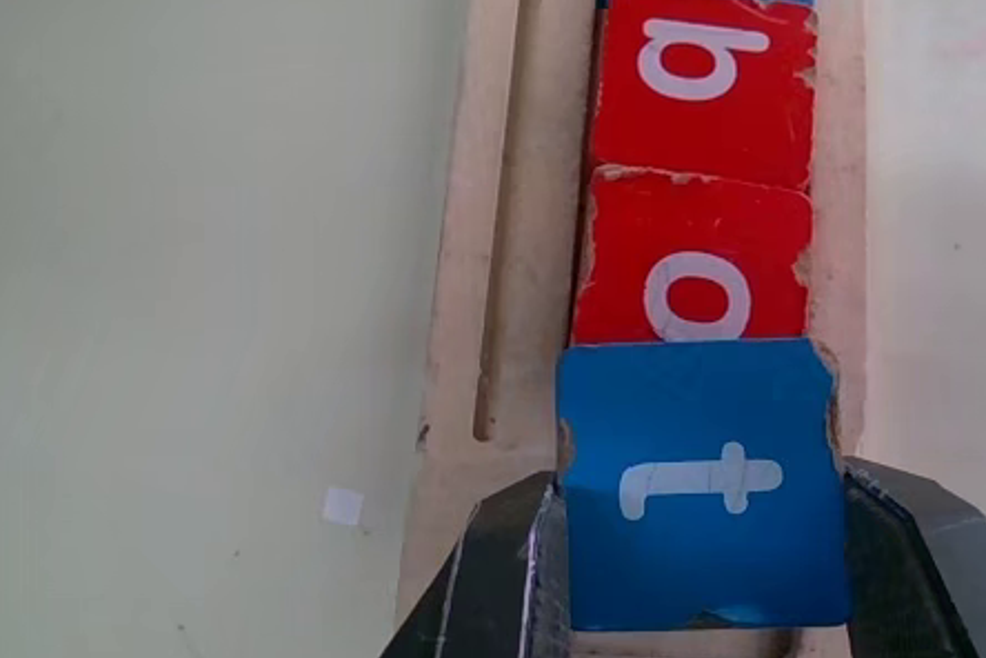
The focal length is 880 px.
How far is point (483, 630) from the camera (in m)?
0.07
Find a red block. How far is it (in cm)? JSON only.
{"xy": [707, 74], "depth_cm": 12.2}
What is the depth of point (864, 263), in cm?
12.5
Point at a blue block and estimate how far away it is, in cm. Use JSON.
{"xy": [702, 485], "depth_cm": 9.2}
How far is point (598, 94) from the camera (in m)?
0.12
